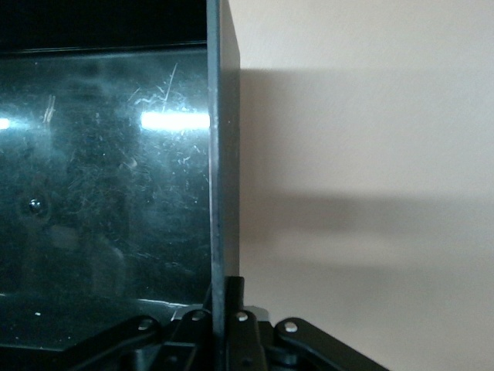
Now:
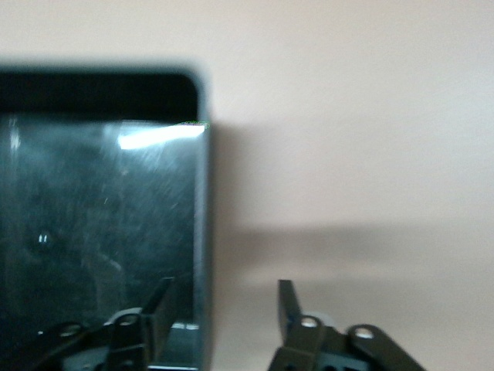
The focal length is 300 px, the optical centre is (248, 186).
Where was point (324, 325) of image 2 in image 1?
on the gripper
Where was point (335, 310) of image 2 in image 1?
[334, 294]
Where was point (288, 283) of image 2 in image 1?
on the gripper
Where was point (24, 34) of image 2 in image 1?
out of view
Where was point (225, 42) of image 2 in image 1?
out of view
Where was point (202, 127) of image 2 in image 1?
moved
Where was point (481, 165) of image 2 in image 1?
out of view
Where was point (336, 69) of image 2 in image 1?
[370, 31]
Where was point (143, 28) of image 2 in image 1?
out of view
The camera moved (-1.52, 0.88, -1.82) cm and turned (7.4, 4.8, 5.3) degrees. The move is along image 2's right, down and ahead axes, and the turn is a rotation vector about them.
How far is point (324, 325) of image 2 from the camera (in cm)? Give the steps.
In image 1: it moves with the camera, so can't triangulate
Depth: about 11.4 cm
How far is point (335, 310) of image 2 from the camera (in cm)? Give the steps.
In image 1: (334, 294)
Lens distortion: small
With the camera's turn undone = (334, 294) rotated by (-7.4, -4.8, -5.3) degrees = (323, 329)
Shift in y = 329 - 310 = 19 px
Pixels from centre = 329 - 186 = 143 px
Depth = (focal length * move down - pixels from centre * move ahead) / shift = (300 * 0.88 - 143 * (-1.82)) / 19 = (264 - (-260.26)) / 19 = 524.26 / 19 = 27.6 cm
